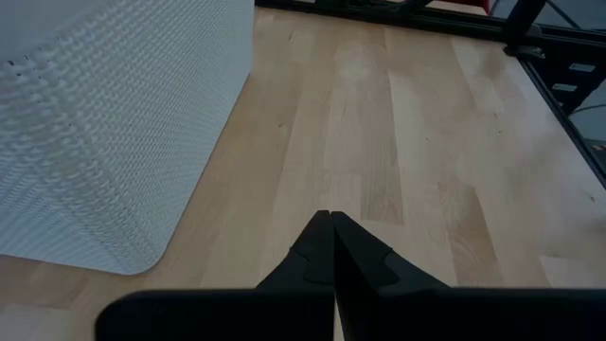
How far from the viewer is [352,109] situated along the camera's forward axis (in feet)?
1.325

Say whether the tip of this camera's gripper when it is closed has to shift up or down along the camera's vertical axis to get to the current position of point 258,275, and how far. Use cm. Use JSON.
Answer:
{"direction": "down", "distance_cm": 6.2}

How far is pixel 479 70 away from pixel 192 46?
0.485m

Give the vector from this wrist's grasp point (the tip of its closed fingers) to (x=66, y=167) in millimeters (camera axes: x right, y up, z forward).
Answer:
(-113, 22, 22)

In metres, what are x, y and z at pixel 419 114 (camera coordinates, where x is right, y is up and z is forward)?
(0.155, 0.081, 0.413)

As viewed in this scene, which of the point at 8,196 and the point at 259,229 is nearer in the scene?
the point at 8,196

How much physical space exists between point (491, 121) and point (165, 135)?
1.355 ft

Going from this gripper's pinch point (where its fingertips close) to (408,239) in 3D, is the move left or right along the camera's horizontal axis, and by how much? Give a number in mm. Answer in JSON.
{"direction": "right", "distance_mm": 85}

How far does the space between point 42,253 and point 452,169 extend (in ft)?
1.256

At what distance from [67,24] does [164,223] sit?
6.17 inches

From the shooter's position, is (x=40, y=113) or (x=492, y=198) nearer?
(x=40, y=113)

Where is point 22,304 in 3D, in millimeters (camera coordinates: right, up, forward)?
(-199, -92, 214)

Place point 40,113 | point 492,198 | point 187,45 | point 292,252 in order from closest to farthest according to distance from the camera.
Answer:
1. point 292,252
2. point 40,113
3. point 187,45
4. point 492,198

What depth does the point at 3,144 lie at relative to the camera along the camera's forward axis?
11.6 centimetres

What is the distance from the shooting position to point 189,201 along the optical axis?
0.930ft

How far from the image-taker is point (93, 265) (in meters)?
0.224

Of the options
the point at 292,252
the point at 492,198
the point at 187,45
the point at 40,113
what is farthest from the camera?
the point at 492,198

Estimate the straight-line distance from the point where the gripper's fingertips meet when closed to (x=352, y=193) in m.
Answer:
0.204

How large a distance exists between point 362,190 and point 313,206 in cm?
5.5

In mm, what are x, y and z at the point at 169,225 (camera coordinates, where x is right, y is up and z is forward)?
(-109, -42, 247)

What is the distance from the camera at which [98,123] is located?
0.446 ft

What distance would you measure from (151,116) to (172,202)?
0.278 feet

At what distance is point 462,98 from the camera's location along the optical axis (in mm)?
451

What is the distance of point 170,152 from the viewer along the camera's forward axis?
220 millimetres

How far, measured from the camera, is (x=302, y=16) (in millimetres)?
585

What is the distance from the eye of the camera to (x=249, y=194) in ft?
0.971

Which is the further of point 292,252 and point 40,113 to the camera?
point 40,113
